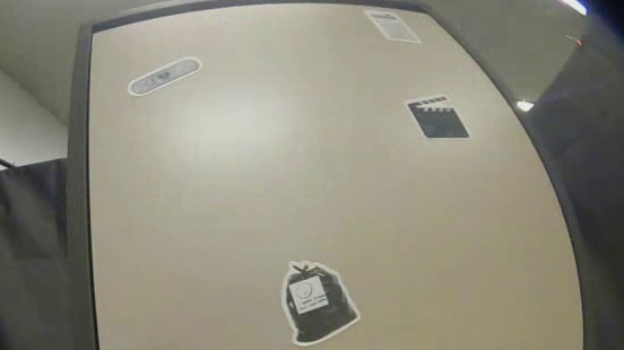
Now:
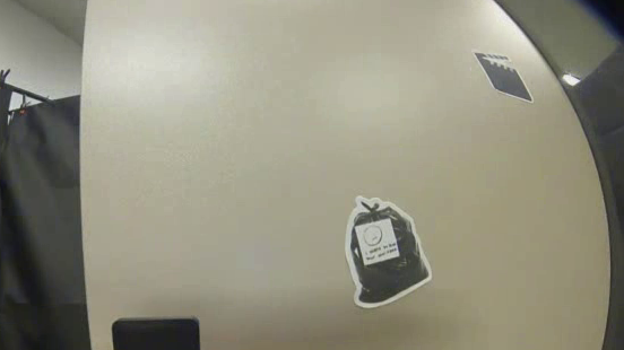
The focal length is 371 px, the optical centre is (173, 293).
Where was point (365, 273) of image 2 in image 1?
[300, 320]
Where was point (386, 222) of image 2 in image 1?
[315, 279]
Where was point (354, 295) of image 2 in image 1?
[291, 336]
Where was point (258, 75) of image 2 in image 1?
[212, 165]
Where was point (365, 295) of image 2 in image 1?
[301, 336]
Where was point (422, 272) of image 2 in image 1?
[351, 315]
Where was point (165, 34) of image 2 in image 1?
[135, 126]
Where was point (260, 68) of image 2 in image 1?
[214, 158]
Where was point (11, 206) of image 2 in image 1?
out of view
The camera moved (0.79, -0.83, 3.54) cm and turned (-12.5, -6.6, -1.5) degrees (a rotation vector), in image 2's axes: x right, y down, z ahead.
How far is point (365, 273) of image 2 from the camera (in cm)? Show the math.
Same point in image 1: (300, 320)
Lens distortion: too large to triangulate
Depth by eye: about 14.9 cm
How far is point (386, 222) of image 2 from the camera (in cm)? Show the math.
Same point in image 1: (315, 279)
Lens distortion: too large to triangulate
Depth by eye: about 14.4 cm
